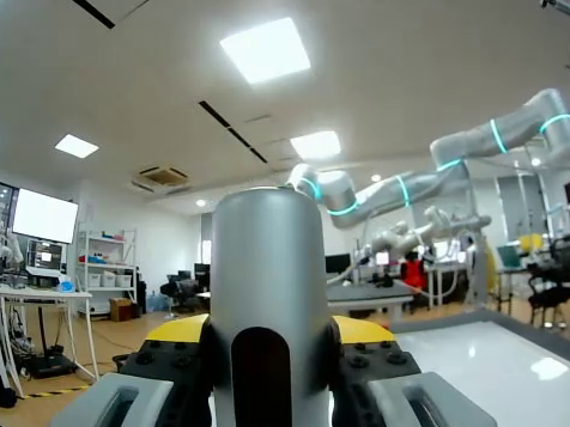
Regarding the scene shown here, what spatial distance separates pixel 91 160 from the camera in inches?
124.92

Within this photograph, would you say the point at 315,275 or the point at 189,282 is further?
the point at 189,282

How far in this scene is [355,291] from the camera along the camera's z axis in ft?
6.227

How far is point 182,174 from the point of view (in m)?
4.108

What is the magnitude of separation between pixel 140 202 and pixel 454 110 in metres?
5.930

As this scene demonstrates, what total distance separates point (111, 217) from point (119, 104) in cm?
294.5

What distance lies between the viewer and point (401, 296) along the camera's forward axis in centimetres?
144.1

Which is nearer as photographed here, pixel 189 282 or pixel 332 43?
pixel 332 43

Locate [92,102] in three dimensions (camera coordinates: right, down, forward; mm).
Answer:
(-2083, -1214, 1973)

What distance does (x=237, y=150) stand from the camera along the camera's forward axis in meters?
3.512

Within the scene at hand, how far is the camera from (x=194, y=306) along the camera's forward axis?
5046 mm

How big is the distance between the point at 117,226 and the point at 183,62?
3869mm

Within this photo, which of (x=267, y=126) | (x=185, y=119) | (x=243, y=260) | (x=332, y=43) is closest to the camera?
(x=243, y=260)

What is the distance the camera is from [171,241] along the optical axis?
5519 mm

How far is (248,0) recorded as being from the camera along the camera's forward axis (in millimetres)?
1296

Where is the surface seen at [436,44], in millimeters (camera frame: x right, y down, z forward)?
(1373, -1493, 1584)

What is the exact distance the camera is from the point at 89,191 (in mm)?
3798

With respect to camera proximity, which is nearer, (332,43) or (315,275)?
(315,275)

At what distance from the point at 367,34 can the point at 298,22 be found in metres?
0.572

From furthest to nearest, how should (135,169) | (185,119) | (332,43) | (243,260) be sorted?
1. (135,169)
2. (185,119)
3. (332,43)
4. (243,260)

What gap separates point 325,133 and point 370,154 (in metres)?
1.099

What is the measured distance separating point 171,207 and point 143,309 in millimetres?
2420

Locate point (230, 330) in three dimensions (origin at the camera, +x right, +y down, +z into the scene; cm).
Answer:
(-1.9, 4.2, 8.1)
